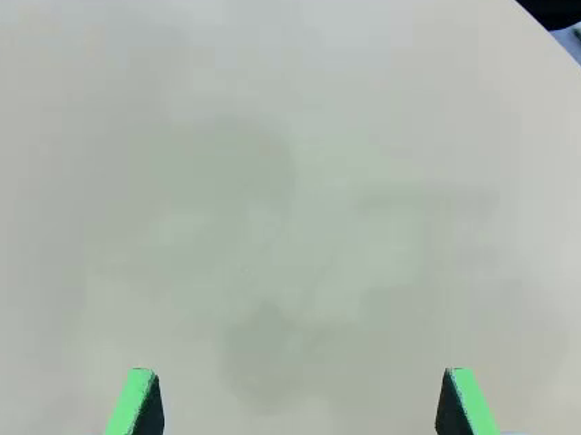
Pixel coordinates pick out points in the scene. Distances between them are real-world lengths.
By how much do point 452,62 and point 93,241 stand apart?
0.825 ft

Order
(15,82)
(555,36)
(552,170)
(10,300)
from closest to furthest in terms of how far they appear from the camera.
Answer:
(10,300) < (15,82) < (552,170) < (555,36)

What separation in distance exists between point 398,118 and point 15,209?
22.8 cm

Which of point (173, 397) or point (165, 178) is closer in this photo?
point (173, 397)

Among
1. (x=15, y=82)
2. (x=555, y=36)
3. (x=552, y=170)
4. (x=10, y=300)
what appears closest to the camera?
(x=10, y=300)

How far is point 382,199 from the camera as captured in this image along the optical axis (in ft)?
0.93

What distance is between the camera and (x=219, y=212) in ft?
0.87

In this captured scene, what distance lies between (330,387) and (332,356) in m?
0.02

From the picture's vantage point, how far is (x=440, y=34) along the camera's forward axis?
316mm

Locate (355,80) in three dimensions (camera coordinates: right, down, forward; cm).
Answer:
(4.0, -8.4, 29.5)

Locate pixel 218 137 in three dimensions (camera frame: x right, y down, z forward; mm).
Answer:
(-40, -45, 272)

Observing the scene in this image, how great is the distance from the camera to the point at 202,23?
0.28 meters

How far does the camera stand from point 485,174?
0.988 feet

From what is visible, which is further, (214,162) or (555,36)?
(555,36)

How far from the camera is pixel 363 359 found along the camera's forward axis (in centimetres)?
26.4

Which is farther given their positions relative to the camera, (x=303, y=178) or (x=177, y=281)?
(x=303, y=178)

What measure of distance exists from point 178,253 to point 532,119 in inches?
9.97

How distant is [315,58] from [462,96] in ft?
0.33

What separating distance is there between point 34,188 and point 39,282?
0.05 metres

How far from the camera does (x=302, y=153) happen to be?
27.9 centimetres

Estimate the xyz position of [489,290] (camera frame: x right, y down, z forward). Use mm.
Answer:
(123, 44, 287)

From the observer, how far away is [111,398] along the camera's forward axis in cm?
23.6

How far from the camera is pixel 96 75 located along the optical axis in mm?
265
